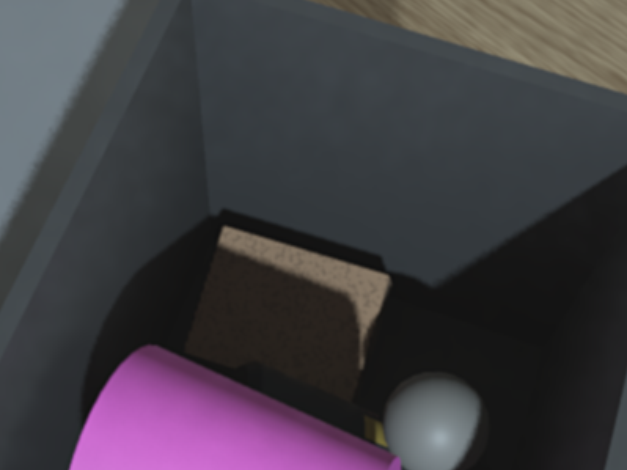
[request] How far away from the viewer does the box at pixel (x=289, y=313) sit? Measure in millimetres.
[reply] 535
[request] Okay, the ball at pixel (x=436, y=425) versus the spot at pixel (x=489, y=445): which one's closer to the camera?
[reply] ball at pixel (x=436, y=425)
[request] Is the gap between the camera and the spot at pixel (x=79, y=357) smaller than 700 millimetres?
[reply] yes
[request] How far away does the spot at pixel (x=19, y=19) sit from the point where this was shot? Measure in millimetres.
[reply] 674
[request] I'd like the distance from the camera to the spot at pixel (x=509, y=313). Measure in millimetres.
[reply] 568
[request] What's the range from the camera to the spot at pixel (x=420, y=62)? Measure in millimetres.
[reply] 413
